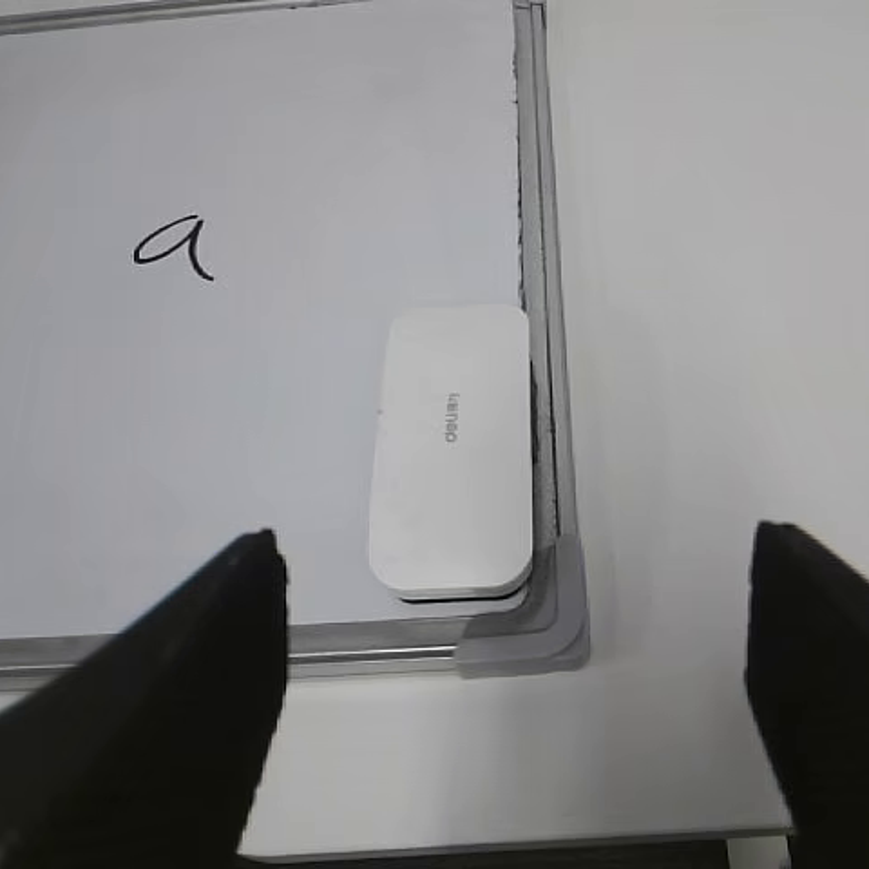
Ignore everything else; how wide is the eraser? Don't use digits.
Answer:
Six centimetres
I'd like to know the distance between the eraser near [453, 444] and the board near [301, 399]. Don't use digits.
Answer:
Nine centimetres
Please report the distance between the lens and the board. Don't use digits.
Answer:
Forty centimetres
